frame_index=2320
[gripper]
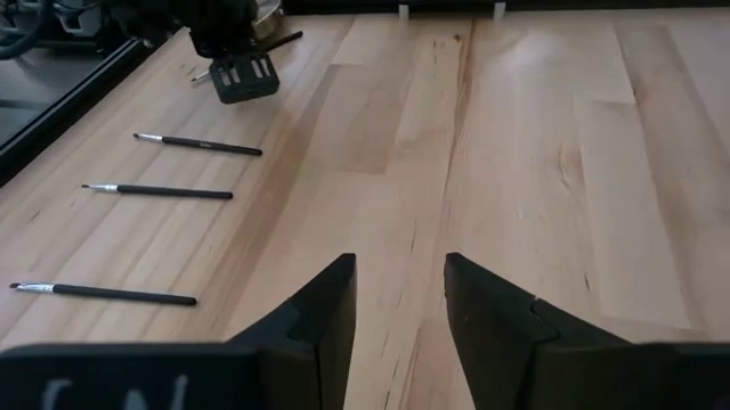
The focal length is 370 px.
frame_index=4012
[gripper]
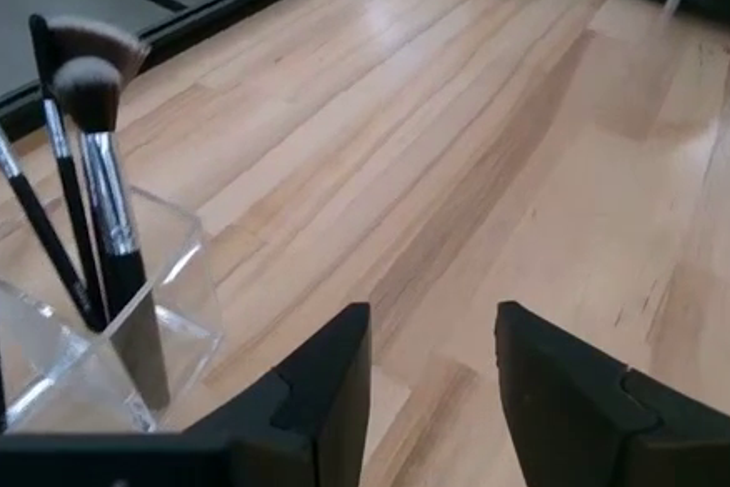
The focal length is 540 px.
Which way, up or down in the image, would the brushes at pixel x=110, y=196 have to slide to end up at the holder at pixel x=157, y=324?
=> Down
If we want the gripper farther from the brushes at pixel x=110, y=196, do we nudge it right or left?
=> Right
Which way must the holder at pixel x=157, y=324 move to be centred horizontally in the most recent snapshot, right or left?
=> Right
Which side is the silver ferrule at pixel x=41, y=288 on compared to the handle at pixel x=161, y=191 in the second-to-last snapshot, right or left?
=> Left
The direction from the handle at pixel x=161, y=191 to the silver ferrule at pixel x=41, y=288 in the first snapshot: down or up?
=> Down
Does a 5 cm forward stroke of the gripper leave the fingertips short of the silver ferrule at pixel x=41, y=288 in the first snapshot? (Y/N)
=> Y
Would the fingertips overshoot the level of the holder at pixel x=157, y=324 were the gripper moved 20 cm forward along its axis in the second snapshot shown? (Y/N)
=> Y
